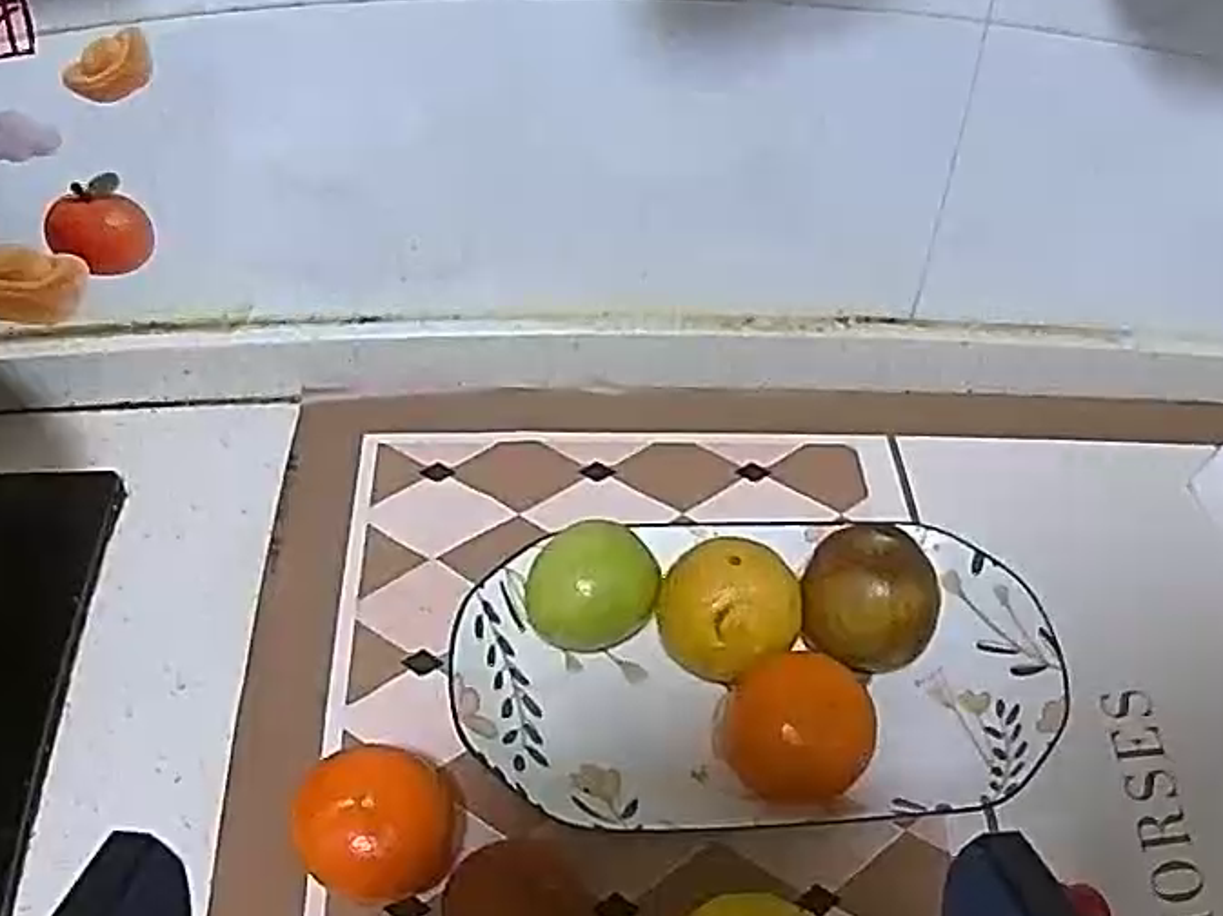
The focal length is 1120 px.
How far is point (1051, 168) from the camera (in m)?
0.516
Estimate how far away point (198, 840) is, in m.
0.438
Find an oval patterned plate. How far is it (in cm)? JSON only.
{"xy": [1009, 658], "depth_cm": 48.4}
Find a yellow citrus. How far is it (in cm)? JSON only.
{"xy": [731, 607], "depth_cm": 44.5}
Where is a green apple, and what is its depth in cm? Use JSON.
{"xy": [591, 586], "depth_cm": 46.4}
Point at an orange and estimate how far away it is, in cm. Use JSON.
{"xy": [800, 726], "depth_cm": 41.8}
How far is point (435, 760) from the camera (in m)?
0.466
